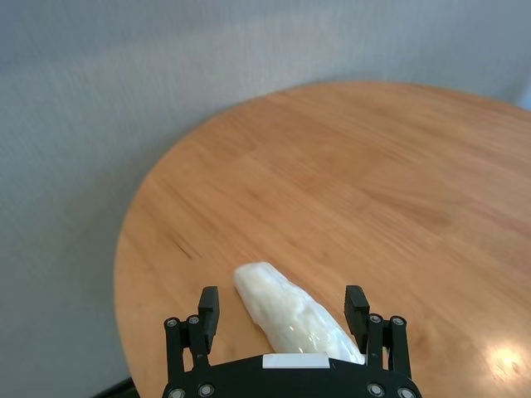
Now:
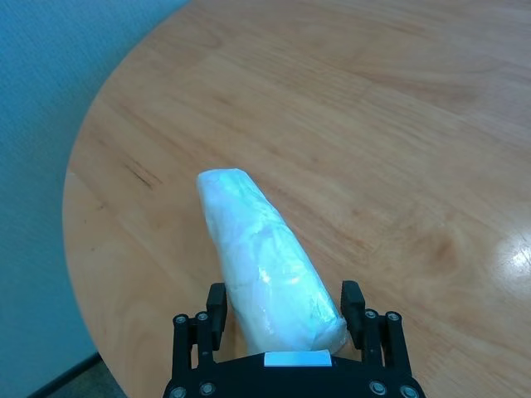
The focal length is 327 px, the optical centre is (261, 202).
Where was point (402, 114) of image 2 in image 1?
[394, 228]
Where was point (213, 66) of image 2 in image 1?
[247, 165]
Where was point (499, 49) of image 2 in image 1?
[467, 187]
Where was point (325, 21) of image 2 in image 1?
[338, 143]
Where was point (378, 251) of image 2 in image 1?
hidden
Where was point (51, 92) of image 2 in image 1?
[103, 161]
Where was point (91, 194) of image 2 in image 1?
[140, 257]
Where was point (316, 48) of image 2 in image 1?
[330, 163]
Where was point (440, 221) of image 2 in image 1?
[419, 318]
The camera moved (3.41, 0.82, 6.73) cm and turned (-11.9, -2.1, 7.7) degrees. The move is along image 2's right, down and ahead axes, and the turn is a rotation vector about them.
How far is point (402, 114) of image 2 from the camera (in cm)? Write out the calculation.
Match in image 1: (394, 228)
Lens distortion: small
With the camera's turn undone = (394, 228) rotated by (11.9, 2.1, -7.7) degrees = (407, 140)
Parallax in y = 140 - 114 = 26 px
Pixels from centre = 140 - 202 = -62 px
Depth = (focal length · move down - pixels from centre · move ahead) / parallax = (327 · 0.82 - (-62) · 6.73) / 26 = (268.14 - (-417.26)) / 26 = 685.4 / 26 = 26.4 cm
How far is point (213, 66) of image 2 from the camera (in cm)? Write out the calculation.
Match in image 1: (247, 165)
Lens distortion: small
With the camera's turn undone = (247, 165) rotated by (11.9, 2.1, -7.7) degrees = (249, 95)
Parallax in x = 249 - 213 = 36 px
Pixels from centre = 249 - 261 = -12 px
Depth = (focal length · move right - pixels from centre · move ahead) / parallax = (327 · 3.41 - (-12) · 6.73) / 36 = (1115.07 - (-80.76)) / 36 = 1195.83 / 36 = 33.2 cm
